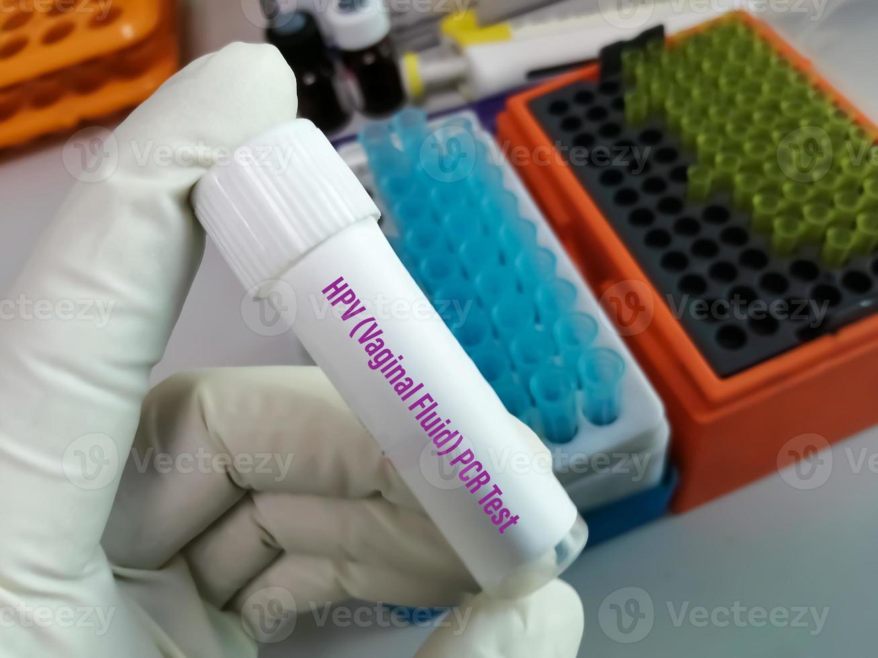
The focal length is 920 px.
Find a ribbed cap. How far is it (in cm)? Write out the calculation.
Position in the image: (278, 201)
Opposite edges: (213, 238), (345, 164)
Size in pixels = √((345 − 213)² + (238 − 164)²) = 151 px
True size ≈ 2.2 cm
Depth = focal length × true size / size in pixels = 920 × 2.2 / 151 = 13.4 cm
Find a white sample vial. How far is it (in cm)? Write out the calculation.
Position in the image: (389, 354)
Opposite edges: (242, 148), (551, 575)
Size in pixels = √((551 − 242)² + (575 − 148)²) = 527 px
True size ≈ 7.6 cm
Depth = focal length × true size / size in pixels = 920 × 7.6 / 527 = 13.3 cm
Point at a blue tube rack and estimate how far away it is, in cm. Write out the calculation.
Position in the image: (515, 299)
Opposite edges: (392, 120), (645, 489)
Size in pixels = √((645 − 392)² + (489 − 120)²) = 447 px
True size ≈ 9.3 cm
Depth = focal length × true size / size in pixels = 920 × 9.3 / 447 = 19.1 cm
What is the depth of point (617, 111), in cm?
21.4
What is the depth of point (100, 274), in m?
0.143
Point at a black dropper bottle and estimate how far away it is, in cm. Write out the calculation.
Position in the image: (309, 68)
Opposite edges: (285, 12), (335, 130)
Size in pixels = √((335 − 285)² + (130 − 12)²) = 128 px
True size ≈ 3.5 cm
Depth = focal length × true size / size in pixels = 920 × 3.5 / 128 = 25.2 cm
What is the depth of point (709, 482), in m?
0.188
